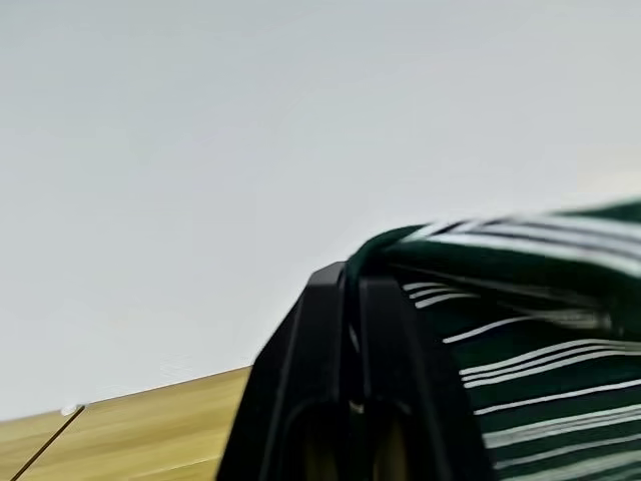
Q: What is the depth value of point [192, 170]?
A: 527 mm
Q: distance point [117, 380] and point [74, 42]
A: 604 mm
Q: For point [86, 41] and point [117, 380], whose distance to the camera is larger?
A: point [117, 380]
Q: How far from the camera would you say point [434, 46] is?
A: 505 mm
Q: How far back from the lens is point [521, 102]?
A: 534 mm
Q: Let me know the depth of point [74, 42].
A: 472 mm
